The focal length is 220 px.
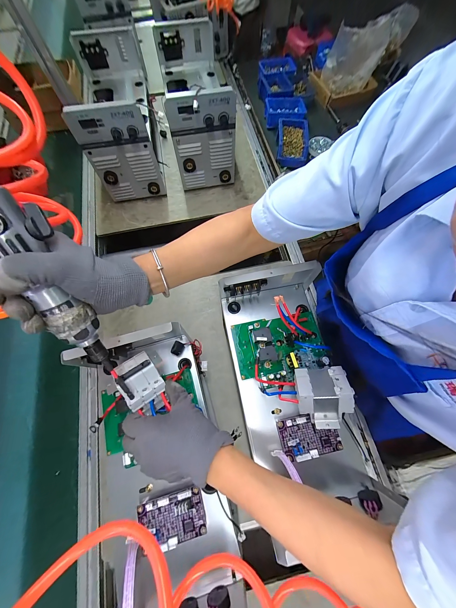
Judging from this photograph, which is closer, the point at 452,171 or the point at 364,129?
the point at 452,171

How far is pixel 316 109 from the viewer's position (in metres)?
0.895

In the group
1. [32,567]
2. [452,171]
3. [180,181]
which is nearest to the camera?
[452,171]

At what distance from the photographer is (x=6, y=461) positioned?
52.3cm

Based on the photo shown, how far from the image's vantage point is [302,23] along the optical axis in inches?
67.56

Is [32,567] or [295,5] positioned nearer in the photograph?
[32,567]

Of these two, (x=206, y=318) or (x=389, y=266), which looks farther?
(x=206, y=318)

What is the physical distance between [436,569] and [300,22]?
2.856 metres

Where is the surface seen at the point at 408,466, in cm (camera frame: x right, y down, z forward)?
(39.8, 35.7, 48.8)

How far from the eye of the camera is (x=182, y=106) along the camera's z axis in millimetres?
559

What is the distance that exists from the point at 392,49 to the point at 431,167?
53.94 inches

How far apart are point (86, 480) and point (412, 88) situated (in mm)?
803

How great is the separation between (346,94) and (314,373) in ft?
3.875

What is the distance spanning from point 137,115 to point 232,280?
1.705ft

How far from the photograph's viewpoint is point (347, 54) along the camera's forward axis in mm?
896

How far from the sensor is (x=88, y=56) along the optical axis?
704mm

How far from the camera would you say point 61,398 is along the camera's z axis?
59.4cm

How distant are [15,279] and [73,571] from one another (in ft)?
2.157

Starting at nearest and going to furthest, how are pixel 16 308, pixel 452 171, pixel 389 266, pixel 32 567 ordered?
pixel 452 171
pixel 16 308
pixel 389 266
pixel 32 567

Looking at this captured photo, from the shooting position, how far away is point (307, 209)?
10.17 inches

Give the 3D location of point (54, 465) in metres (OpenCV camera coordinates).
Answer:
(-0.417, 0.390, 0.533)

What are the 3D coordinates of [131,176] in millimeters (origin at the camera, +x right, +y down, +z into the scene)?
(-299, -397, 687)

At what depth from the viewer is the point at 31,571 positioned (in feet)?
1.449
